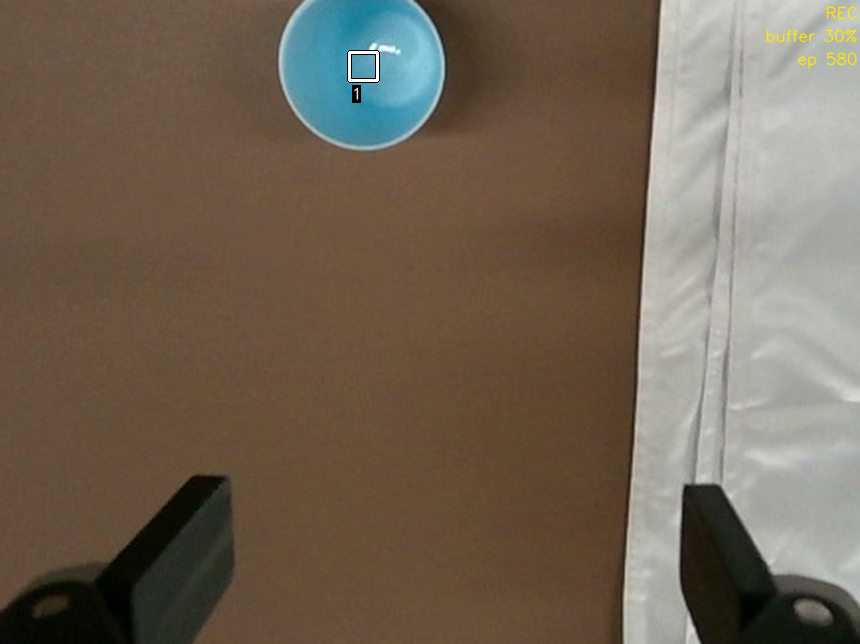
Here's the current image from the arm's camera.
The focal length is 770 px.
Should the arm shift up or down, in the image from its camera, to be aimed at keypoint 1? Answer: up
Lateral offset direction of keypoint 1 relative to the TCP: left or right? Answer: left
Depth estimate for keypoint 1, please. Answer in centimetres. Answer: 43.0
